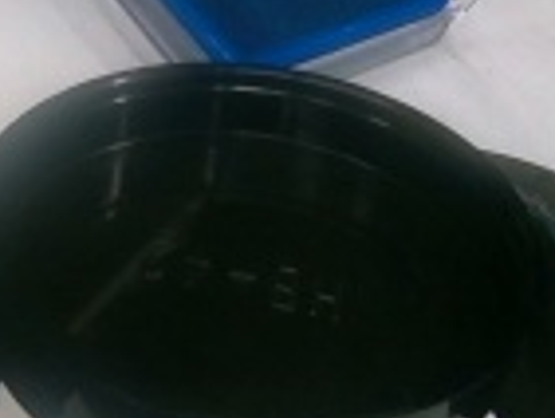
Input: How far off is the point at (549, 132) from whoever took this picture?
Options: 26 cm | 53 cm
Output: 26 cm
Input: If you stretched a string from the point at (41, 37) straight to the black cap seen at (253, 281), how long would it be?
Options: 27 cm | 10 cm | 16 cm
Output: 16 cm
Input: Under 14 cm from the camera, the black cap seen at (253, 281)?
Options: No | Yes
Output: Yes
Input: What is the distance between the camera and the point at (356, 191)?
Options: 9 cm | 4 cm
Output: 9 cm
